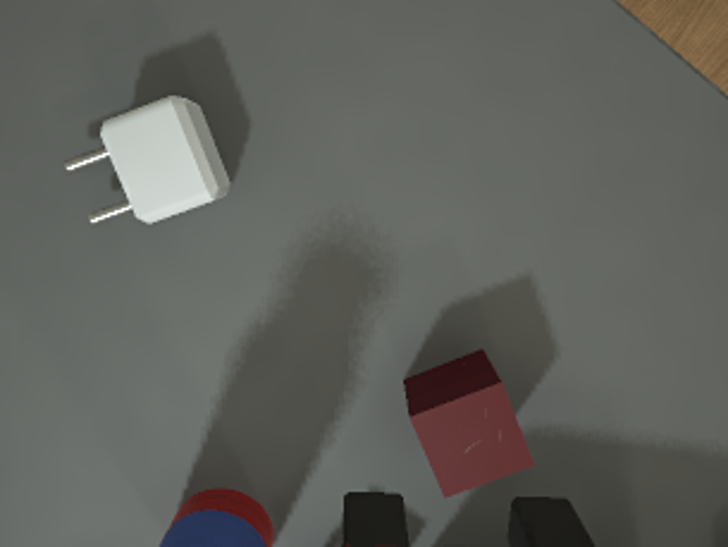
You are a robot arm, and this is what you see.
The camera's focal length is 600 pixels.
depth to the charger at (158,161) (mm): 190
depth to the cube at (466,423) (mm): 200
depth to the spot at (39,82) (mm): 208
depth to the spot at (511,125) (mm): 211
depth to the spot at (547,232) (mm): 219
